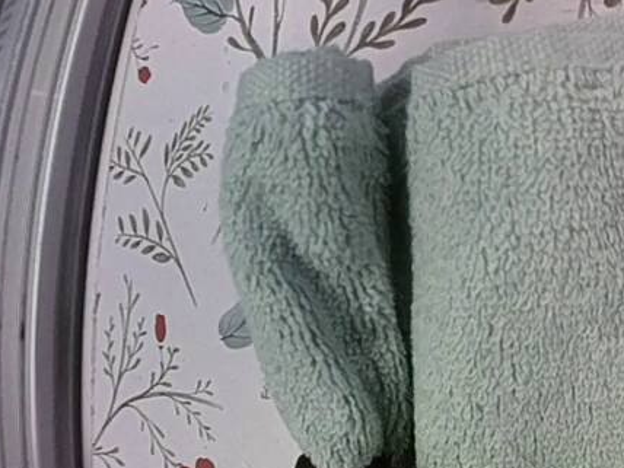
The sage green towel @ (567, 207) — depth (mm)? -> 70 mm.
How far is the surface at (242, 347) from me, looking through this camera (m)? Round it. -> 0.13 m.
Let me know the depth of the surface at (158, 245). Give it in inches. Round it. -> 6 in.
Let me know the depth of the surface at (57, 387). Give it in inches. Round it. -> 8 in.
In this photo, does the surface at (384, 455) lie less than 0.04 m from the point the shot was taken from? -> No.
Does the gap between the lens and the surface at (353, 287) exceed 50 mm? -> Yes.
